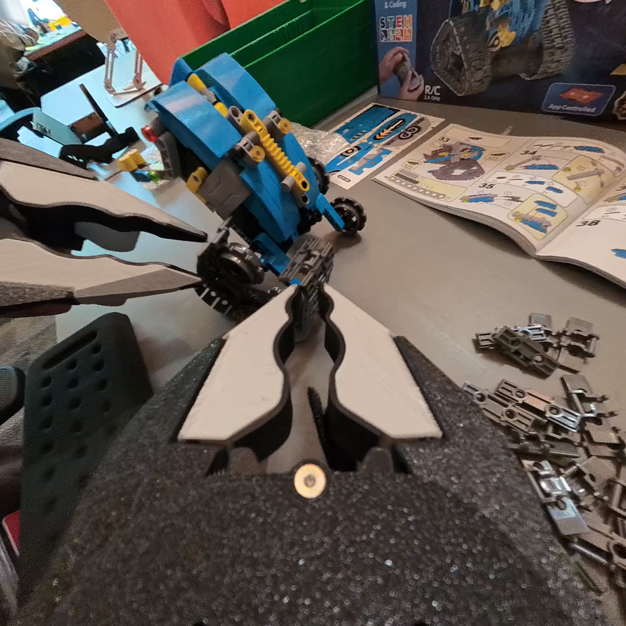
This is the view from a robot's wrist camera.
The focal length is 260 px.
nearer the camera, the surface at (168, 330) or the loose links at pixel (525, 409): the loose links at pixel (525, 409)
nearer the camera, the toothed wheel at pixel (233, 267) or the surface at (260, 44): the toothed wheel at pixel (233, 267)
nearer the camera, the surface at (177, 276) or the surface at (114, 26): the surface at (177, 276)
nearer the camera, the surface at (310, 529) or the surface at (230, 280): the surface at (310, 529)
the surface at (538, 469) camera distance: 0.135 meters
3D distance between the loose links at pixel (525, 409) and the toothed wheel at pixel (233, 267): 0.199 meters
